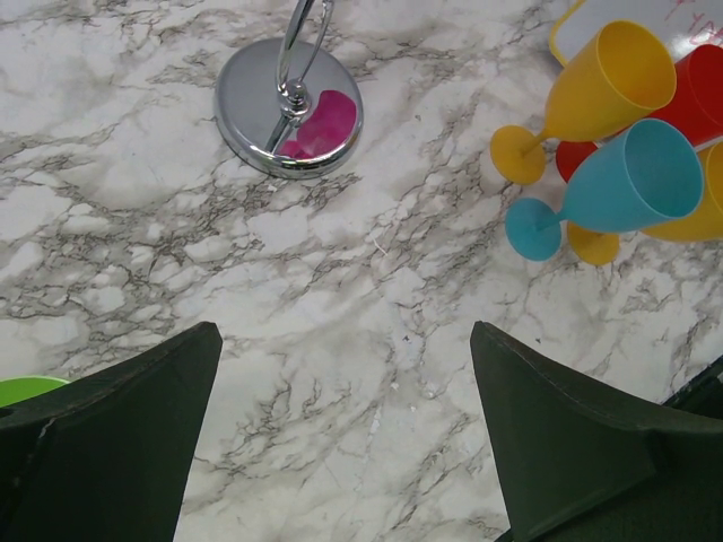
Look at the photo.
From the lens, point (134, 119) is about 40 centimetres away.
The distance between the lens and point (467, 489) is 42 centimetres.
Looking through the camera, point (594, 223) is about 39 centimetres away.
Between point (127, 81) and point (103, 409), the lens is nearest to point (103, 409).
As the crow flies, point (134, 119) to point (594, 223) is 43 centimetres.
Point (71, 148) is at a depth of 38 centimetres.
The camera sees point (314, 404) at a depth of 40 centimetres.
